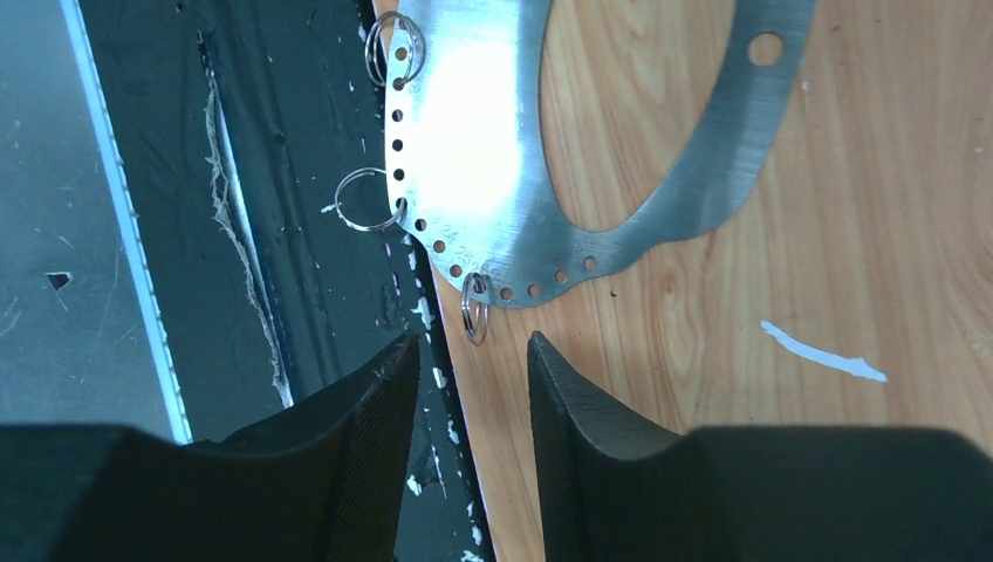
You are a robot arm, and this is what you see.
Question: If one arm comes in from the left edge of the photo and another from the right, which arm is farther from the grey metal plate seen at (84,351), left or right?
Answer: Right.

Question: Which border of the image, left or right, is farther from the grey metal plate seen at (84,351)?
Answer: Right.

